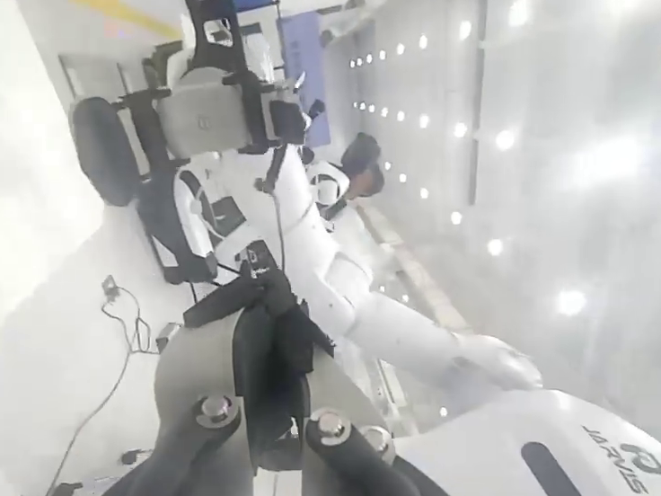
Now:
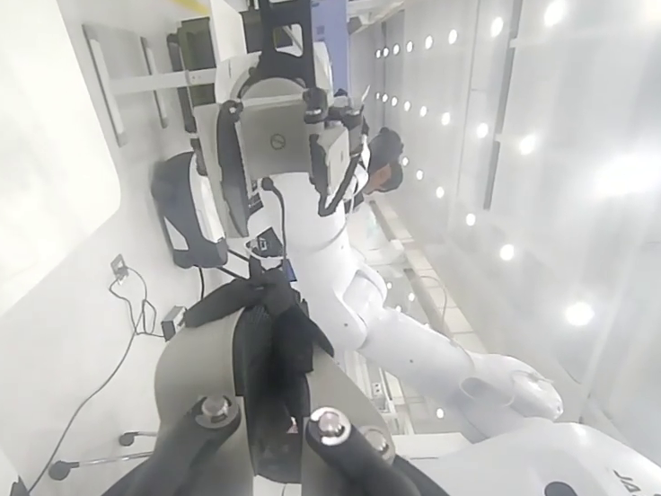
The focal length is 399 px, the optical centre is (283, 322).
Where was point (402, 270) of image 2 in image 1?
[394, 272]
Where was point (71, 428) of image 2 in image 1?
[72, 450]
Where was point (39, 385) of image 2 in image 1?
[37, 408]
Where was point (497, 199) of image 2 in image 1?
[480, 195]
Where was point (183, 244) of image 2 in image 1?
[173, 261]
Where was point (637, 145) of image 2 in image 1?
[610, 132]
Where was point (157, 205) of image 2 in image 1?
[144, 224]
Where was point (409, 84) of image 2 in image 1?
[385, 91]
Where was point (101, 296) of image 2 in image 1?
[94, 317]
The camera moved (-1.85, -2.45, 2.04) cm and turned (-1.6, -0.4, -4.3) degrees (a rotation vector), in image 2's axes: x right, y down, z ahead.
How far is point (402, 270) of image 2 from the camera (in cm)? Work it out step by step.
Match in image 1: (394, 272)
Lens distortion: small
Corrected for the turn = (394, 272) rotated by (1.6, 0.4, 4.3) degrees = (401, 269)
Shift in x = 401 - 402 = -1 px, too small to triangulate
Depth ≈ 646.9 cm
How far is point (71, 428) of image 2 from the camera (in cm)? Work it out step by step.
Match in image 1: (72, 450)
Lens distortion: small
Corrected for the turn = (72, 450) rotated by (1.6, 0.4, 4.3) degrees = (69, 422)
Shift in y = 422 - 428 = -6 px, too small to triangulate
Depth ≈ 152.4 cm
